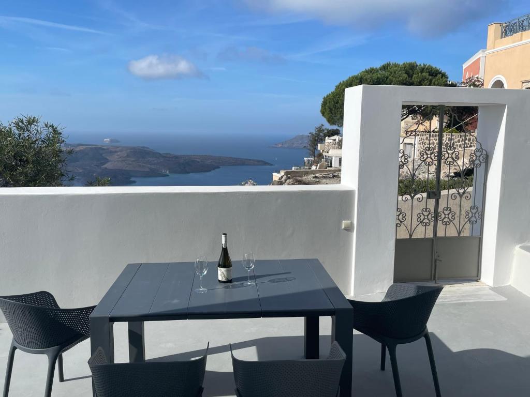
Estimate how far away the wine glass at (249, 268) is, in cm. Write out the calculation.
Edges: (248, 252), (249, 285)
Physical span ≈ 20.8 cm
Apparent span = √((249 − 248)² + (285 − 252)²) = 33 px
Focal length ≈ 490 px
Depth = focal length × physical span ÷ apparent span = 490 × 20.8 ÷ 33 = 308.8 cm
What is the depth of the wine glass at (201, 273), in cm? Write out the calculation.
Edges: (201, 257), (202, 292)
Physical span ≈ 21.6 cm
Apparent span = √((202 − 201)² + (292 − 257)²) = 35 px
Depth = focal length × physical span ÷ apparent span = 490 × 21.6 ÷ 35 = 302.4 cm
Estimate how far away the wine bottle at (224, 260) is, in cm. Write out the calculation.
Edges: (224, 233), (224, 283)
Physical span ≈ 31.5 cm
Apparent span = 283 − 233 = 50 px
Depth = focal length × physical span ÷ apparent span = 490 × 31.5 ÷ 50 = 308.7 cm
